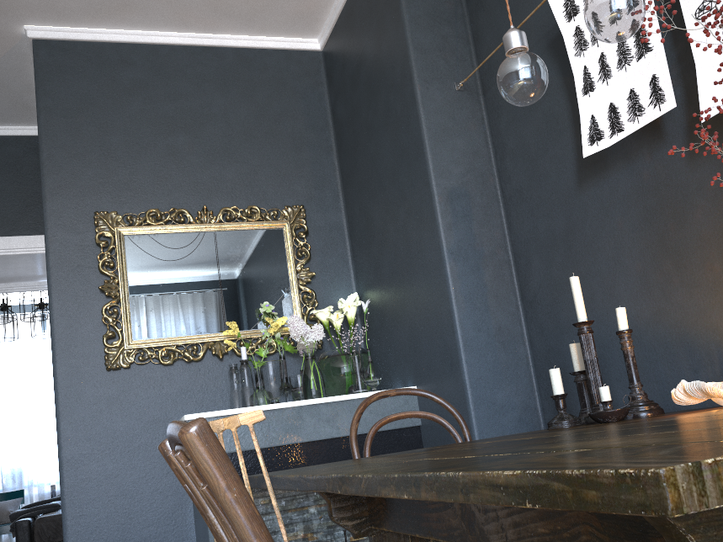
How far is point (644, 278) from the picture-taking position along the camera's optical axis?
2.28 metres

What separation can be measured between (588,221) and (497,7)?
1.04m

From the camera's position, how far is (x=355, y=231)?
12.8 feet

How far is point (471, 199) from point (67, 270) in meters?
1.92

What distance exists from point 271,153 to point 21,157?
5.89ft

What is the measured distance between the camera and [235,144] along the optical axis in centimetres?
396

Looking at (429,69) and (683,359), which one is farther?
(429,69)

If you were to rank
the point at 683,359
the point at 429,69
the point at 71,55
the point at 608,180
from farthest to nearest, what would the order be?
the point at 71,55 → the point at 429,69 → the point at 608,180 → the point at 683,359

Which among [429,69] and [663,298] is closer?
[663,298]

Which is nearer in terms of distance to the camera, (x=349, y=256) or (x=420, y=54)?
(x=420, y=54)

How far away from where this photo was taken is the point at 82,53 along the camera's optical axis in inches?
151

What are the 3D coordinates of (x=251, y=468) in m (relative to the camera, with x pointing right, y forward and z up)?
(-0.44, 2.99, -0.79)

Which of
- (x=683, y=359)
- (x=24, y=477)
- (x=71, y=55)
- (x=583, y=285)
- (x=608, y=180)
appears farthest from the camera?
(x=24, y=477)

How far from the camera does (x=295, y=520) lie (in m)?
3.52

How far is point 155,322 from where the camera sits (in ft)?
11.7

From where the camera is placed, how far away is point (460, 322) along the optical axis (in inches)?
113

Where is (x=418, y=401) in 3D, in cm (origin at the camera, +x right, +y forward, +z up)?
(25, 325, -57)

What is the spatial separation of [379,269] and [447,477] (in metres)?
2.87

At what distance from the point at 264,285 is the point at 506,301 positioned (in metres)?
1.35

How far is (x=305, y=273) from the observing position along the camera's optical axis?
3852 mm

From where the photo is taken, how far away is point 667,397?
2.21m

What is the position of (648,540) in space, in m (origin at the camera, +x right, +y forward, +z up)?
(0.33, 0.84, -0.31)

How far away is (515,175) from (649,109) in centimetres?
89
